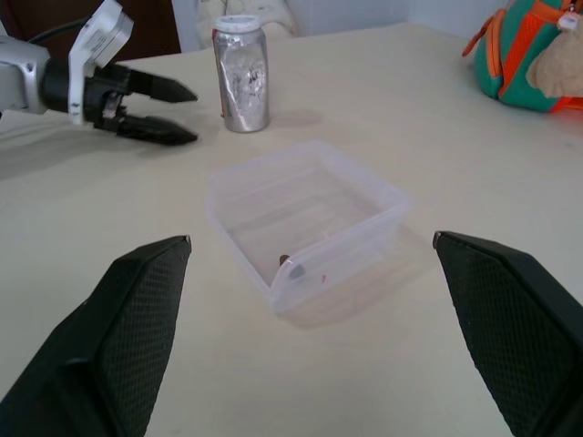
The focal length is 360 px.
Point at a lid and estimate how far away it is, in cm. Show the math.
Location: (230, 23)
Opposite edges: (215, 23), (260, 23)
Apparent size = 260 − 215 = 45 px
True size ≈ 4.4 cm
Distance = focal length × true size ÷ apparent size = 360 × 4.4 ÷ 45 = 35.2 cm
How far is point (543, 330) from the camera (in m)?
0.06
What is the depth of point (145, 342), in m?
0.07
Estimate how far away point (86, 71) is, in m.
0.31
